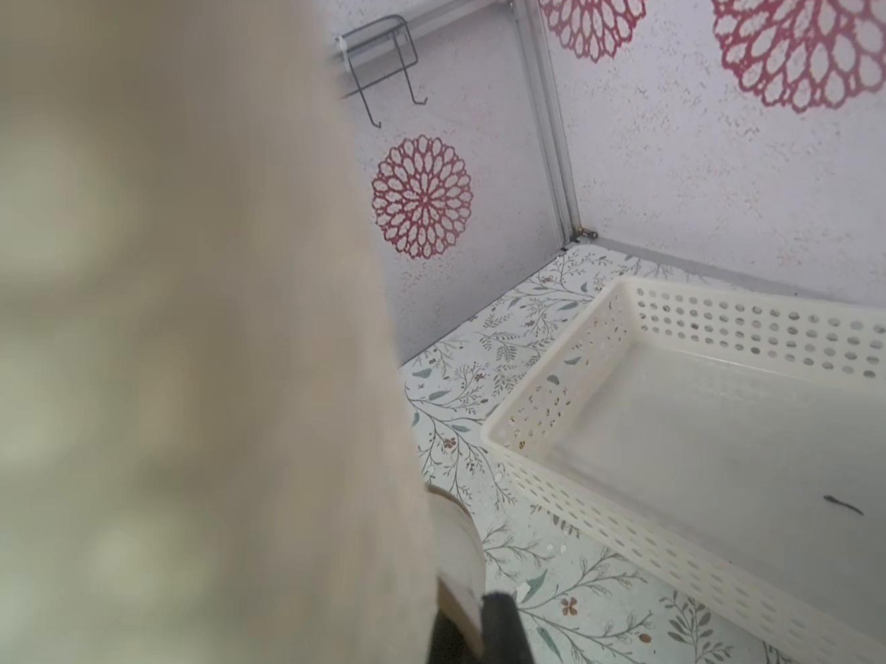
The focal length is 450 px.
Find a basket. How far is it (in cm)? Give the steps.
Location: (838, 465)
Endpoints: (769, 643), (816, 301)
Span in the image = sqrt((816 - 769)^2 + (643 - 301)^2) = 345 px
Real span: about 25.8 cm
Depth = focal length * real span / span in the image = 450 * 25.8 / 345 = 33.7 cm
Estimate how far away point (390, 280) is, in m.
0.723
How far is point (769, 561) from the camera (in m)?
0.328
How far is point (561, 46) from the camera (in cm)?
66.1
